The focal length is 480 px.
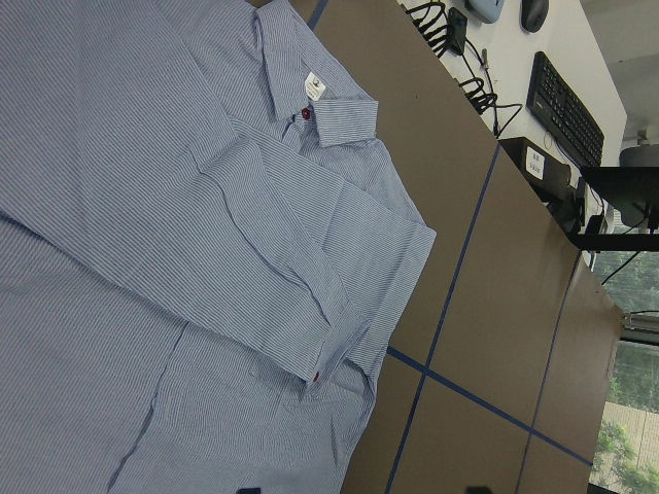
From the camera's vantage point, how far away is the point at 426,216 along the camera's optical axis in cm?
68.1

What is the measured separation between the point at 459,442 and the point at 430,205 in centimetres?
38.5

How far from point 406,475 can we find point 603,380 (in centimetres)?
81.8

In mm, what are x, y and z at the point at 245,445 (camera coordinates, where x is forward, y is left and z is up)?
(481, 85, -196)

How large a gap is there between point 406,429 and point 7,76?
603 millimetres

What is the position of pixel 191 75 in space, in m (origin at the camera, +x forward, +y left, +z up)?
(0.423, 0.123, 0.154)

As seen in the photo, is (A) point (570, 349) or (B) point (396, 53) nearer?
(B) point (396, 53)

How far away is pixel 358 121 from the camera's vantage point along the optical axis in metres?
0.560

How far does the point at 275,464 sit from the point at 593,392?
987mm

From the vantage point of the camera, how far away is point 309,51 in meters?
0.518

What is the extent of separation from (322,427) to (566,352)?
2.382 ft

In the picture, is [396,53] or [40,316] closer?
[40,316]

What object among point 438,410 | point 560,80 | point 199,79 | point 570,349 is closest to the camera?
point 199,79

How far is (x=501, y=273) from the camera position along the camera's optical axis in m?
0.837

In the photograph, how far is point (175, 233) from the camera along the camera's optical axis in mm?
410

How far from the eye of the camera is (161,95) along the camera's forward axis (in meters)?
0.405

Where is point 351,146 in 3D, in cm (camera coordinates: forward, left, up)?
(56.8, -2.6, 12.2)

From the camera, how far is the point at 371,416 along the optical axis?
618 mm

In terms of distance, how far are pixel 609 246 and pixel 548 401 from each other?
37.0cm

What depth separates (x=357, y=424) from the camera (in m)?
0.595

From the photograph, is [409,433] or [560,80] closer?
[409,433]

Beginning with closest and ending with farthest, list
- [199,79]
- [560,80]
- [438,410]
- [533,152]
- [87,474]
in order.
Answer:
[87,474]
[199,79]
[438,410]
[533,152]
[560,80]

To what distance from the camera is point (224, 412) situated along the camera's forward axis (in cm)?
46.7
